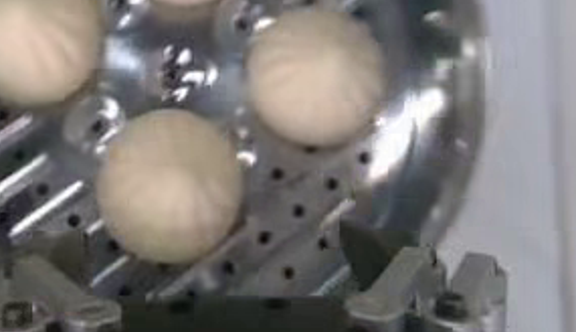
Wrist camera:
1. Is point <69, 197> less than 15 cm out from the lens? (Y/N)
N.
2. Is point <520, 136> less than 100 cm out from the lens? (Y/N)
Y.
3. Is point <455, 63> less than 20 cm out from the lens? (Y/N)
N.
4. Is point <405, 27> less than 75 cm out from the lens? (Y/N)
Y.
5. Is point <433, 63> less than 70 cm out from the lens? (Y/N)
Y.
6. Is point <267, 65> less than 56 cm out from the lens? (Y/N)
Y.
